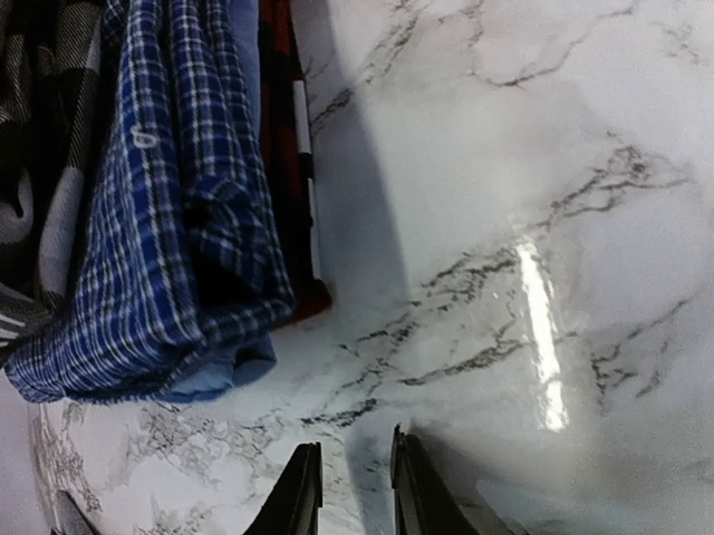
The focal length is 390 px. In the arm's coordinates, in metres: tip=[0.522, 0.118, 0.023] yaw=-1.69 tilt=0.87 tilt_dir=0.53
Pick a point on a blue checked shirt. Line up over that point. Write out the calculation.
Blue checked shirt: pixel (182, 289)
Going straight down, the gripper lands at: (373, 449)
Offset right in the picture ≈ 0.004 m
Offset up in the picture ≈ 0.041 m
Picture right, in the arm's axes = (cos(yaw), sin(yaw)) = (cos(-1.69), sin(-1.69)) = (-0.119, -0.993)
Picture up, in the arm's axes = (-sin(yaw), cos(yaw)) = (0.993, -0.119)
Move = offset right * picture right + offset up * picture up = 0.004 * (-0.119, -0.993) + 0.041 * (0.993, -0.119) = (0.040, -0.009) m
Target = tip + move = (0.522, 0.118) + (0.040, -0.009) = (0.562, 0.109) m
Distance to move = sqrt(0.040^2 + (-0.009)^2) = 0.041 m
Already lined up (within 0.02 m)? 0.041 >= 0.02, so no
